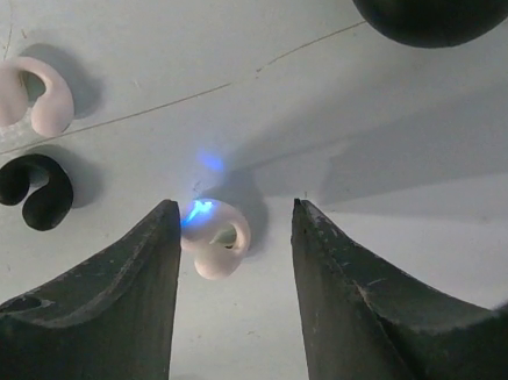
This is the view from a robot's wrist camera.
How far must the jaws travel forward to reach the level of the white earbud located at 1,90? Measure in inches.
1.1 inches in the pointing direction.

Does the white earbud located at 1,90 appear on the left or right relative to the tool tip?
For the white earbud located at 1,90, it's left.

